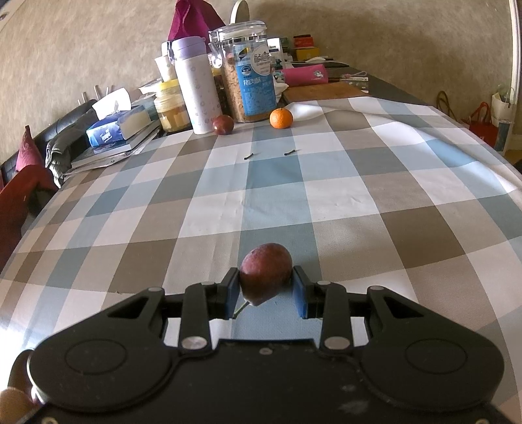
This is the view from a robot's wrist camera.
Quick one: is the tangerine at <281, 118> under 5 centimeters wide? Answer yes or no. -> yes
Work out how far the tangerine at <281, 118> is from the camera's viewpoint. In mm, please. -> About 378 millimeters.
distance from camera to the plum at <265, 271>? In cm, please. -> 13 centimeters, roughly.
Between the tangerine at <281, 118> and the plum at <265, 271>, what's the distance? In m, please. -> Roughly 0.32 meters.
